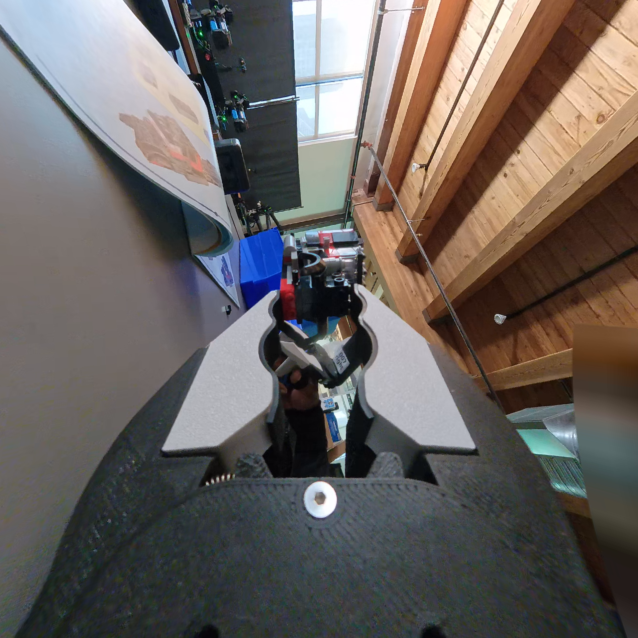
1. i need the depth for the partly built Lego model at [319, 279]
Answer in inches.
Approx. 5.2 inches.
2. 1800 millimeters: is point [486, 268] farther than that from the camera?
Yes.
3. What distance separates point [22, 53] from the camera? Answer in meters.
Approx. 0.084 meters.
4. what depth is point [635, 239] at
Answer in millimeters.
Approx. 1898 millimeters.
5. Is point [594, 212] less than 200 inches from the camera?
Yes.
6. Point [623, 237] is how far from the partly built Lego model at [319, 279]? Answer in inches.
Approx. 115.3 inches.
